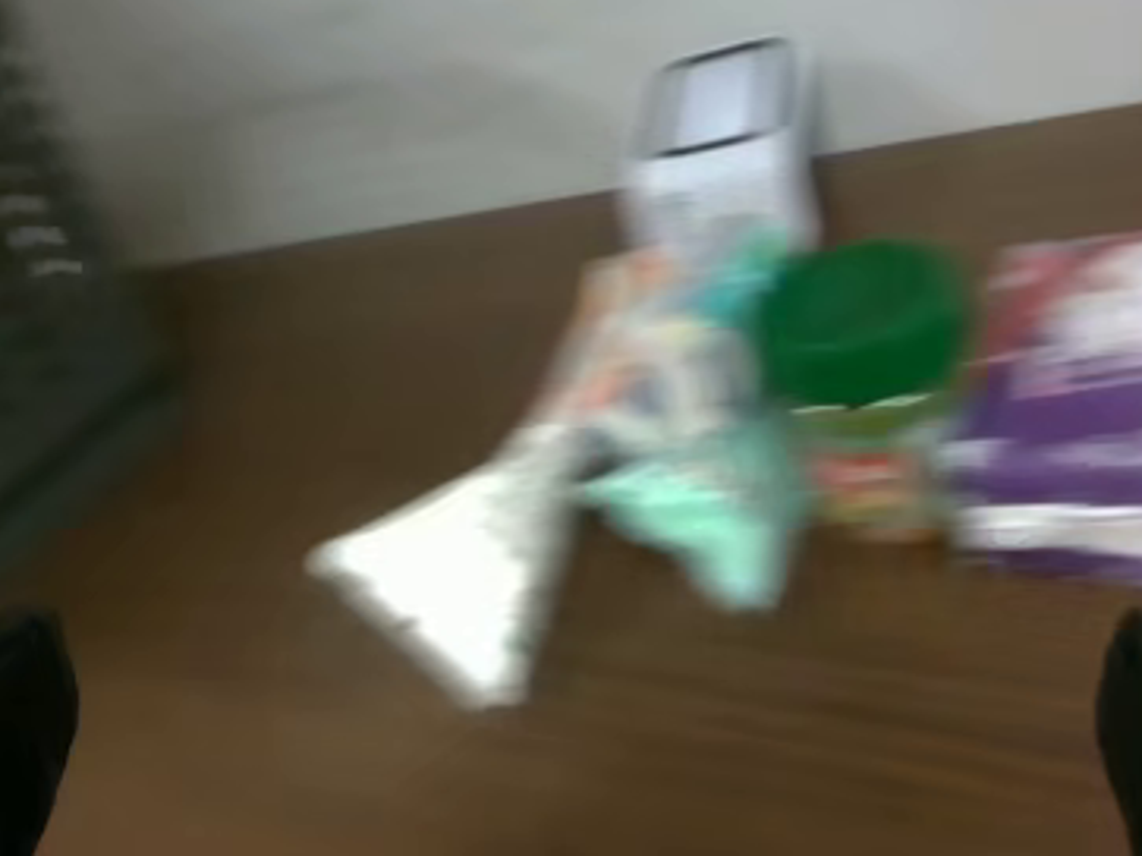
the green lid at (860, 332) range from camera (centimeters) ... 30.6
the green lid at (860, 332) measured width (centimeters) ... 6.3
